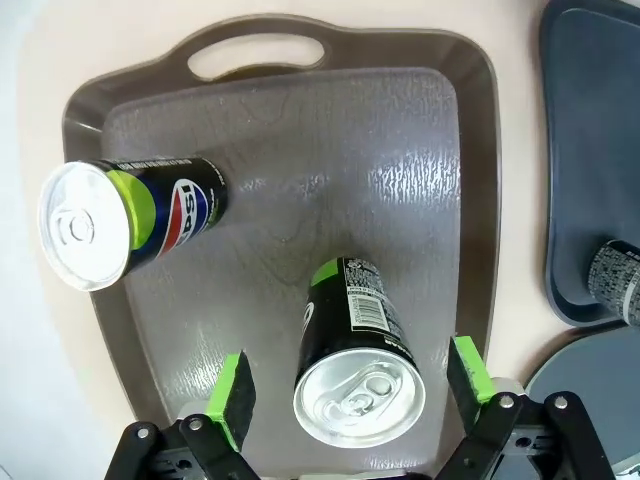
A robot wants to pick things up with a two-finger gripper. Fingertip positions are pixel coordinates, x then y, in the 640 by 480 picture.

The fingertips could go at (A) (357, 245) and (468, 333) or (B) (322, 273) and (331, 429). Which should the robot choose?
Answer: B

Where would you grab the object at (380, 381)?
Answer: [[278, 365], [438, 355]]

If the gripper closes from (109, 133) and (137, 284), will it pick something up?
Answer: Yes

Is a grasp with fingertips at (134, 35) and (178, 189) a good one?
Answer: No

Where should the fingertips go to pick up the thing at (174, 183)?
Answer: [[94, 136], [144, 286]]

